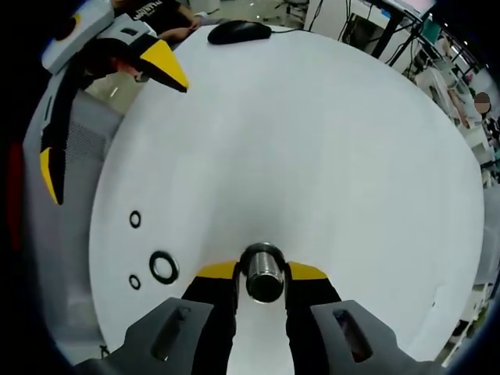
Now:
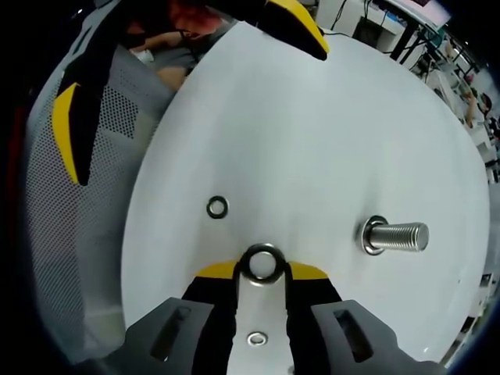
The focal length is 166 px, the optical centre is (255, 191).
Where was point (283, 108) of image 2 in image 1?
[191, 128]
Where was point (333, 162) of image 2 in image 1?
[228, 179]
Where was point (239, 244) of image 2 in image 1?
[148, 248]
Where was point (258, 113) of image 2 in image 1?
[171, 135]
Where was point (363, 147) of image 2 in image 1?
[272, 159]
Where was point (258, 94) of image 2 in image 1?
[176, 116]
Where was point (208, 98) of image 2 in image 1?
[140, 123]
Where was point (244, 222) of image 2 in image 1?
[151, 231]
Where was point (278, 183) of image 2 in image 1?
[174, 201]
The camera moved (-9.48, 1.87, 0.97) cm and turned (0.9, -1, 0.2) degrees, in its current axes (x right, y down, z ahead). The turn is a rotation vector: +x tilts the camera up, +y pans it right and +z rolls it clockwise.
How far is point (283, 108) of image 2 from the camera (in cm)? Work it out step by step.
Match in image 1: (191, 128)
Lens distortion: too large to triangulate
Estimated depth ≈ 15.4 cm
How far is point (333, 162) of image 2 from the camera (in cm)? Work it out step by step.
Match in image 1: (228, 179)
Lens distortion: too large to triangulate
Estimated depth ≈ 14.1 cm
